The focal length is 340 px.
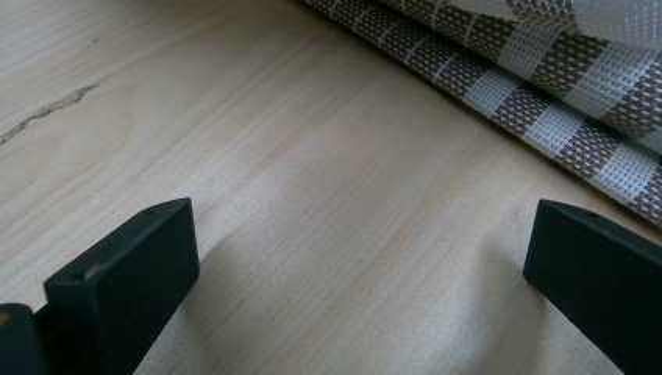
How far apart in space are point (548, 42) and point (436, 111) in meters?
0.04

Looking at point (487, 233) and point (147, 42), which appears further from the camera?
point (147, 42)

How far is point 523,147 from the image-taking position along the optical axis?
0.385ft

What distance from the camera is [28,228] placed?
10.4 cm

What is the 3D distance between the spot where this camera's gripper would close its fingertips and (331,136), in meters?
0.03

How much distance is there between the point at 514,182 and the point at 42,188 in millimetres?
155

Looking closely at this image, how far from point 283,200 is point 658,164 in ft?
0.37

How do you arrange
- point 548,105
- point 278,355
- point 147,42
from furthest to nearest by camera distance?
1. point 147,42
2. point 548,105
3. point 278,355

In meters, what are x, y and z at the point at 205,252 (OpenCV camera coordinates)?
(-0.038, 0.019, 0.101)

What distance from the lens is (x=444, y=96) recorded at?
0.13 meters

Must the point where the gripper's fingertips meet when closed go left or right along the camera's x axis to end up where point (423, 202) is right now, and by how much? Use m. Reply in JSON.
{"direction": "right", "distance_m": 0.020}

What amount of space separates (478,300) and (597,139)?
6.3 cm

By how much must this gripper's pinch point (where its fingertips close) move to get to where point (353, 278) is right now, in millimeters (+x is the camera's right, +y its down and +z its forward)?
(-3, 19, -16)

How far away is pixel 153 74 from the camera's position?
0.434 feet

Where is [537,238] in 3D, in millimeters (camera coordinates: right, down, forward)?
(49, 12, 80)

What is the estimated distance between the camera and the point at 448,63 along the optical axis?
0.12 m

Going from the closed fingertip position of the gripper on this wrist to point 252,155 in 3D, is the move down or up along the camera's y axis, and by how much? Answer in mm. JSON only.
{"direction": "up", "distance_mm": 18}

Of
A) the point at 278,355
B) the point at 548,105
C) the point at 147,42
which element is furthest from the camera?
the point at 147,42

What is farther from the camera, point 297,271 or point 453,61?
point 453,61

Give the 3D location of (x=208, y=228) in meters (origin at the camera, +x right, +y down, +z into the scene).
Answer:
(-0.038, 0.013, 0.104)

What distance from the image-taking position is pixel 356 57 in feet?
0.45

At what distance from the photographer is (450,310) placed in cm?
9.4

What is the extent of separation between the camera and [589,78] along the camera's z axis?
9.6 cm

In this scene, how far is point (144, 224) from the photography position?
0.228 ft

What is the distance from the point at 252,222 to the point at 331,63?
72mm

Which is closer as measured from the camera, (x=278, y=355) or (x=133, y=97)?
(x=278, y=355)
